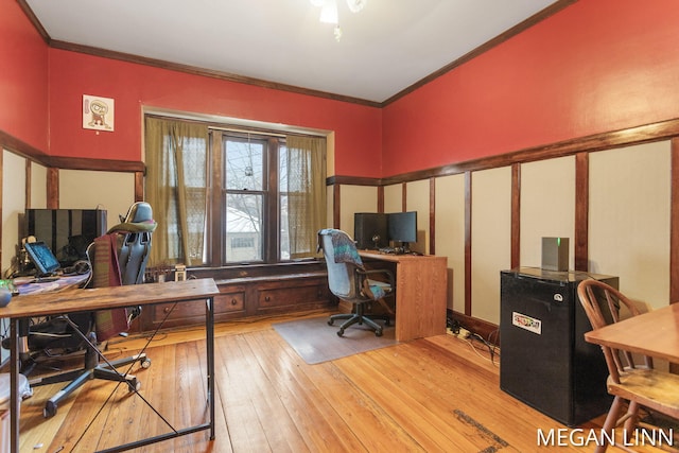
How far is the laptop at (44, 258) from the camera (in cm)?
245.5
